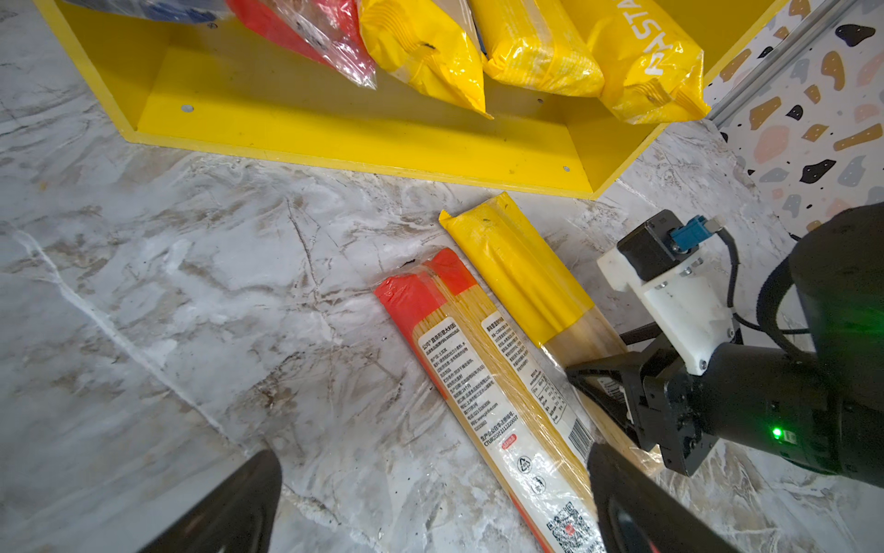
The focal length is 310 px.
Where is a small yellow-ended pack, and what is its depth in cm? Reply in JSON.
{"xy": [419, 35], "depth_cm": 15.5}
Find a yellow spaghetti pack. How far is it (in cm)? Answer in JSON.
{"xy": [535, 49], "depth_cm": 19.3}
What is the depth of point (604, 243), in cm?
38.5
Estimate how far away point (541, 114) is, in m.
0.435
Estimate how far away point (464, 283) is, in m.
0.272
